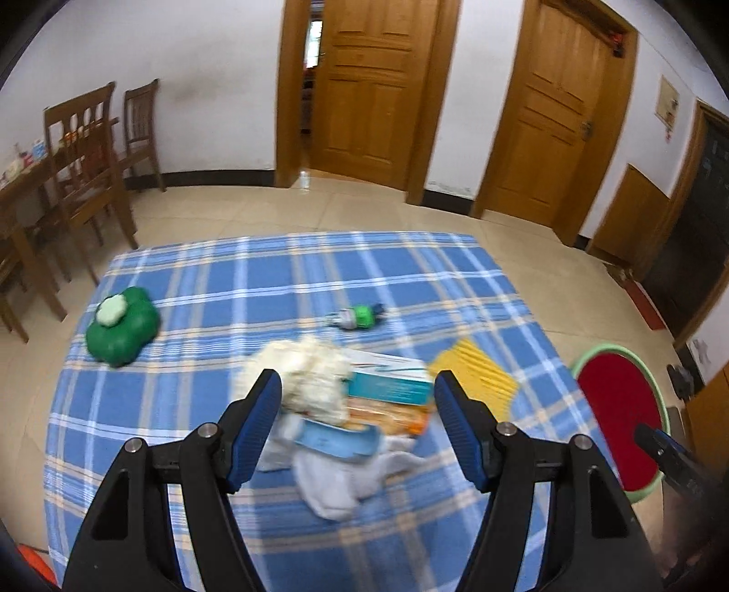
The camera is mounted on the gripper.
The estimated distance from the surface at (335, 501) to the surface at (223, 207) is 176 cm.
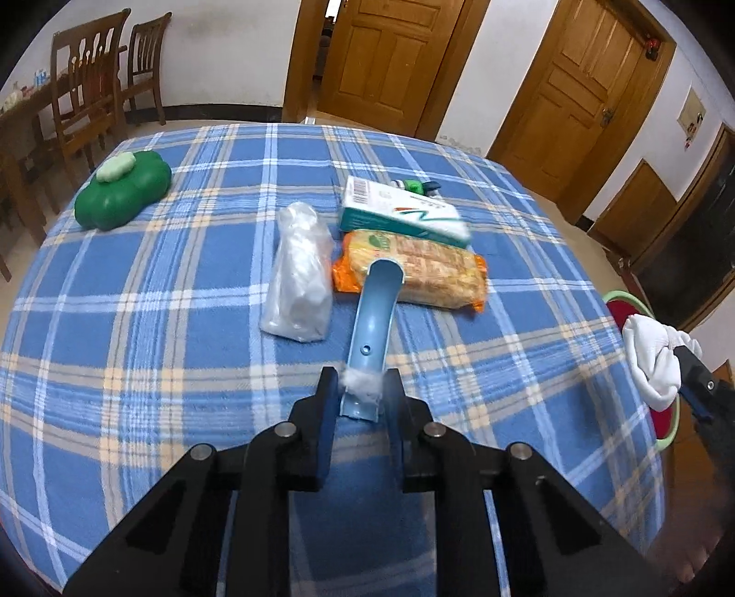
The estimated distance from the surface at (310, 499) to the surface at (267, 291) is 10 cm.
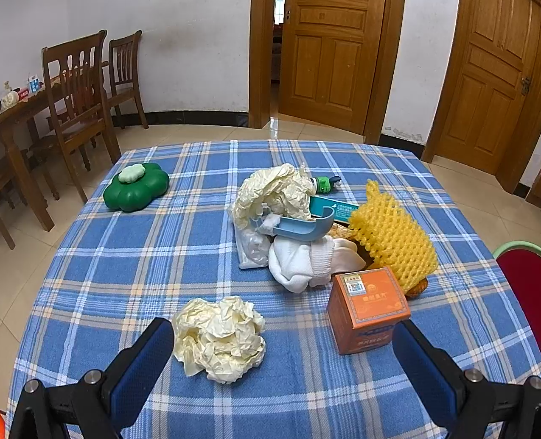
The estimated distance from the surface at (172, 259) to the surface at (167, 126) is 216 cm.
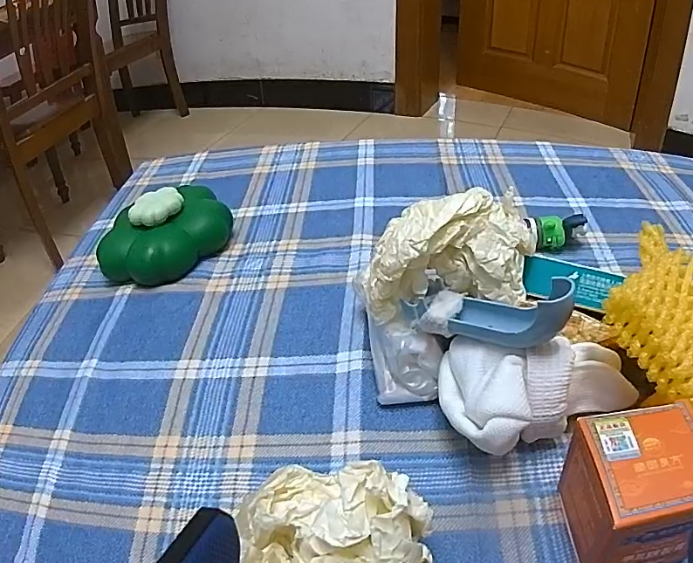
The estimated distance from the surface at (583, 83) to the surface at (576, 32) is 21 cm.
